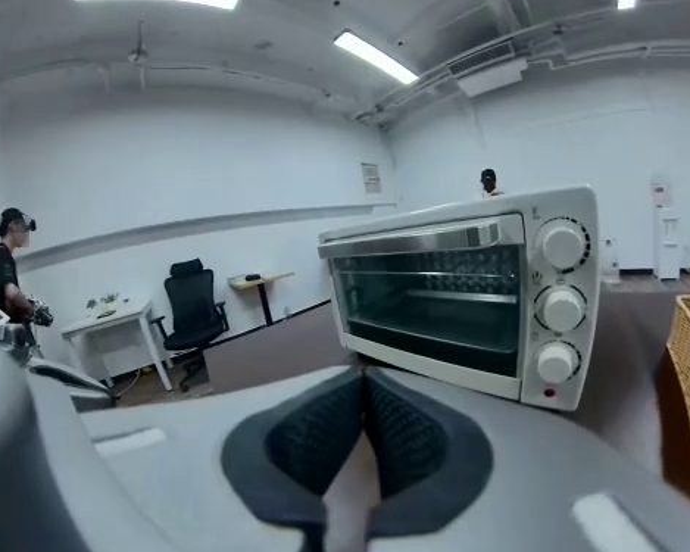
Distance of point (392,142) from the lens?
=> Close to 396.8 cm.
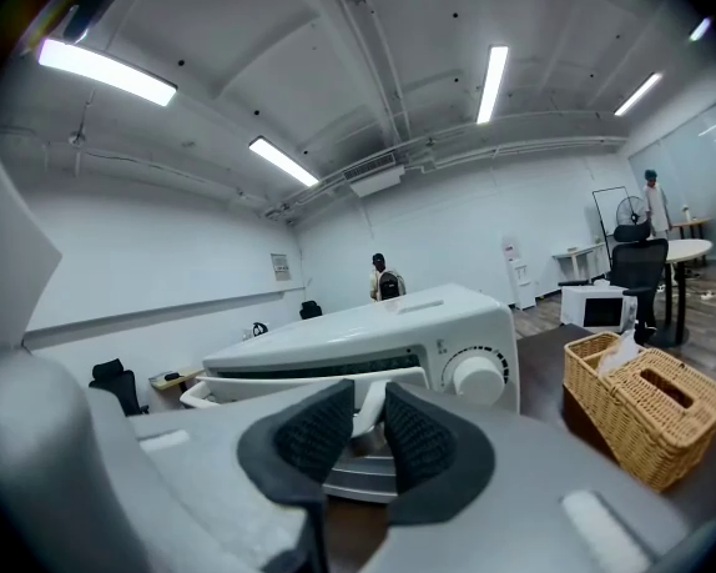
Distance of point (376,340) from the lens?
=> Close to 14.8 cm.
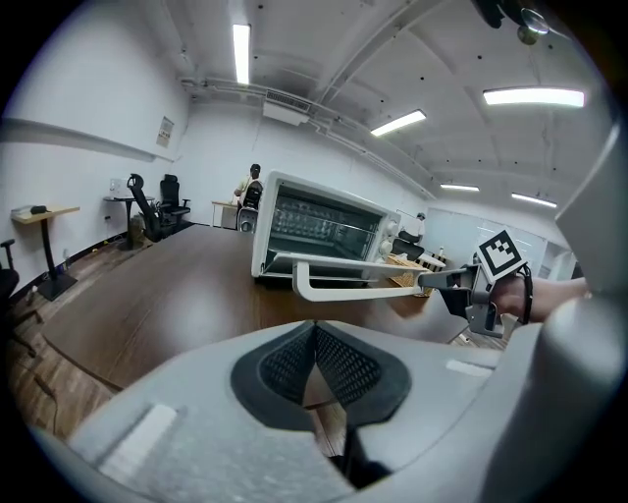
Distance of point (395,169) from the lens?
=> Close to 379.9 cm.
